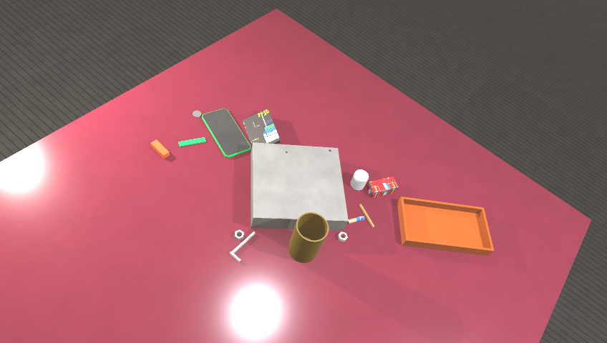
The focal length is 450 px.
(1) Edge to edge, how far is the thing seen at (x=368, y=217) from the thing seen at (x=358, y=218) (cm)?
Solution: 0.7
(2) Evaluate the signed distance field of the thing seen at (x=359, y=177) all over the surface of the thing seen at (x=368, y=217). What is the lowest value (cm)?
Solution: 4.3
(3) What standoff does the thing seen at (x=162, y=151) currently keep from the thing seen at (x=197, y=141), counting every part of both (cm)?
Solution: 3.4
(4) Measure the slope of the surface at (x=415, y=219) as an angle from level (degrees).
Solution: 0
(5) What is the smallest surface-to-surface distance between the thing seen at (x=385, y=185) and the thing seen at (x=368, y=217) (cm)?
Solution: 3.7
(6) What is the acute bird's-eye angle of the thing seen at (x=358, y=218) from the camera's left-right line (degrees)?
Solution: 22
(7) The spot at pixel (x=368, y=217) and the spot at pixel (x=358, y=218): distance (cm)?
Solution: 2.6
